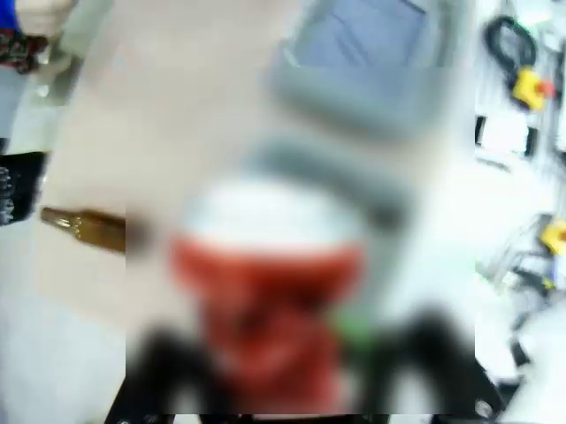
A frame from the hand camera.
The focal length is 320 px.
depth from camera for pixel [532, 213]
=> 603 millimeters
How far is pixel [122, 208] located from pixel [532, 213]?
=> 850 millimeters
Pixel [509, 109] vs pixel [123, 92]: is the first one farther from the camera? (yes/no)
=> yes
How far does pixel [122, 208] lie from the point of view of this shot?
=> 435 millimeters
